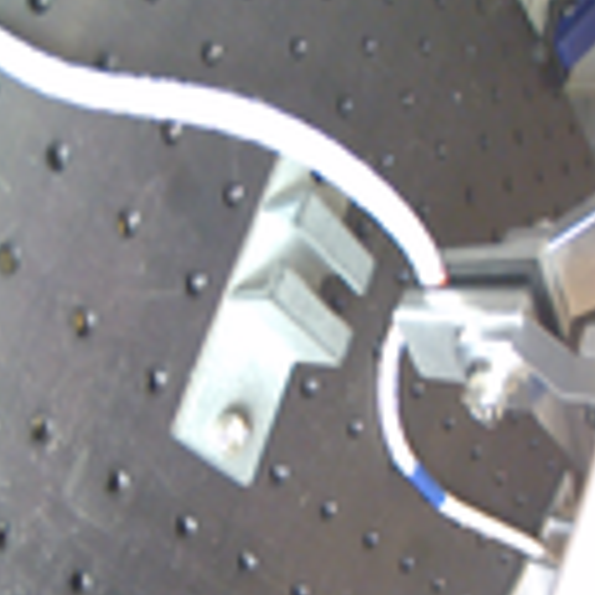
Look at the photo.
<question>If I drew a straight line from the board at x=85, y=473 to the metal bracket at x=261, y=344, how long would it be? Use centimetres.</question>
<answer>around 6.2 cm</answer>
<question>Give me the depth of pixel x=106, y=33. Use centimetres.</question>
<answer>around 14.5 cm</answer>
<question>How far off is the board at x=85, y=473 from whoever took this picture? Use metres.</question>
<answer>around 0.140 m</answer>
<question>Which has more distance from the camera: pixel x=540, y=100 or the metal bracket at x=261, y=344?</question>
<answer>pixel x=540, y=100</answer>
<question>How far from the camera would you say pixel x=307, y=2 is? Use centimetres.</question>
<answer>around 18.9 cm</answer>
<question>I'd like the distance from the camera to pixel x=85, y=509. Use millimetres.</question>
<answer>around 140 mm</answer>
